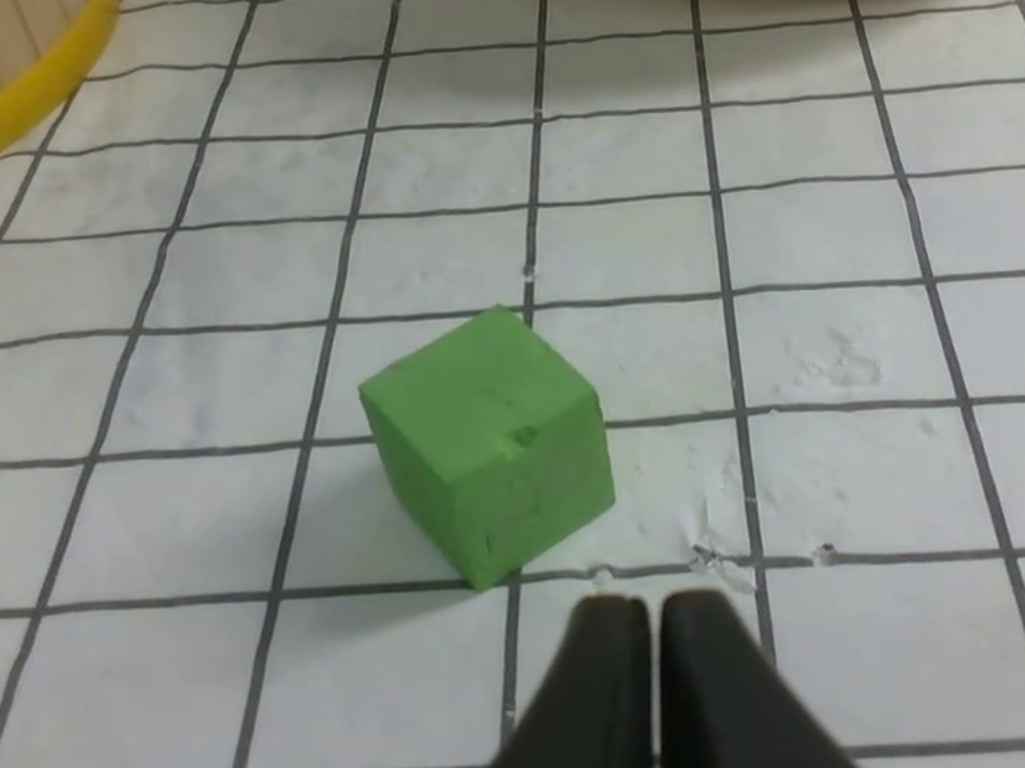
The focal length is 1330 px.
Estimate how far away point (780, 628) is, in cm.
25.5
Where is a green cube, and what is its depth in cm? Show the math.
Position in the image: (484, 415)
Edges: (429, 344), (559, 539)
Size in pixels = sqrt((559 - 429)**2 + (539 - 344)**2) = 234 px
True size ~ 4.7 cm
Distance = focal length * true size / size in pixels = 1330 * 4.7 / 234 = 26.7 cm
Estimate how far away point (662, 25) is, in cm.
41.8
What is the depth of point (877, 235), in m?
0.335
